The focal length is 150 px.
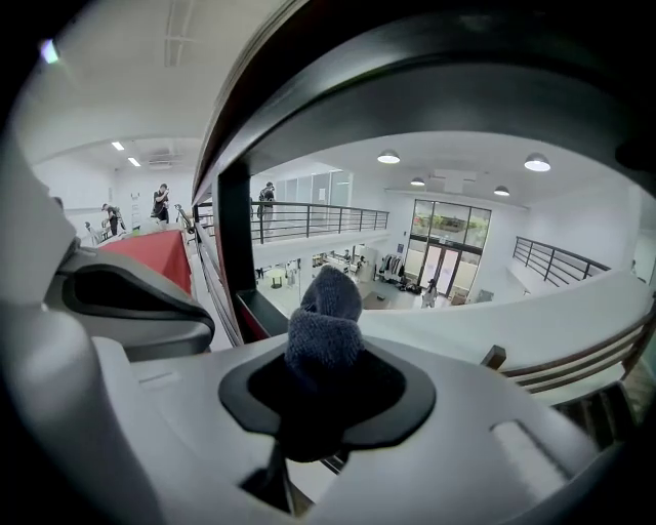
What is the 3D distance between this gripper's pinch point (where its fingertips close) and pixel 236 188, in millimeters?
177

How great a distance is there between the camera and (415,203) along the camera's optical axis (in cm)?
661.9

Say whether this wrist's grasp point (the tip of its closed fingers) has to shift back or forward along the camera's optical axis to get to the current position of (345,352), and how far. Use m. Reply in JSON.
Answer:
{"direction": "back", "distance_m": 0.031}

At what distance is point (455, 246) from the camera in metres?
5.835

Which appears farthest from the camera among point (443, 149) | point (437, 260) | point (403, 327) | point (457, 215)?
point (437, 260)

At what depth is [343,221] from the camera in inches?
207.82

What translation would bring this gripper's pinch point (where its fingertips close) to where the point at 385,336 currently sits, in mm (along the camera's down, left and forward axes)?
(921, -690, 1650)

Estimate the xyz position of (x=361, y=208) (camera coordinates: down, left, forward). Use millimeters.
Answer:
(-1805, -1094, 5399)

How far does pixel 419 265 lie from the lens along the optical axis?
7.102 m

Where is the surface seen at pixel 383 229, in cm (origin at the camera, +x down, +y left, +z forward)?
(-147.9, -264.9, 748.2)

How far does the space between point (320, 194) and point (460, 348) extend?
6197mm

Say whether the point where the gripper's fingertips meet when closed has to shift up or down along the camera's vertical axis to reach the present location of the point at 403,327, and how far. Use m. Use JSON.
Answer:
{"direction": "down", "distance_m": 0.730}

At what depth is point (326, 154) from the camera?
3621 millimetres

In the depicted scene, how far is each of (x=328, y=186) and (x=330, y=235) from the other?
2468mm

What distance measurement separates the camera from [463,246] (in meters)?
5.590

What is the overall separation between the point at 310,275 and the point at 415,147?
501.7 cm

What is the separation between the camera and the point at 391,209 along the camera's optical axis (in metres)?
7.245

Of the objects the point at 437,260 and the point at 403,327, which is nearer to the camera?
the point at 403,327

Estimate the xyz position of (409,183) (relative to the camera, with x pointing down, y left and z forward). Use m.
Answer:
(-3.300, -3.421, 5.968)

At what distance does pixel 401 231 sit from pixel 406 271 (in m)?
2.098

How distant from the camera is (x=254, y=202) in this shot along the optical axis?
2.669m

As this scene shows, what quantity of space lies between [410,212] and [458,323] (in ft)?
22.107

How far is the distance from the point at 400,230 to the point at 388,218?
0.802 metres

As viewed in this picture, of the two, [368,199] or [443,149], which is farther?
[368,199]

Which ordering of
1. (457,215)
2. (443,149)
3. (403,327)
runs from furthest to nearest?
(457,215) → (443,149) → (403,327)

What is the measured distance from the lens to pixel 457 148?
10.328ft

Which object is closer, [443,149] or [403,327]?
[403,327]
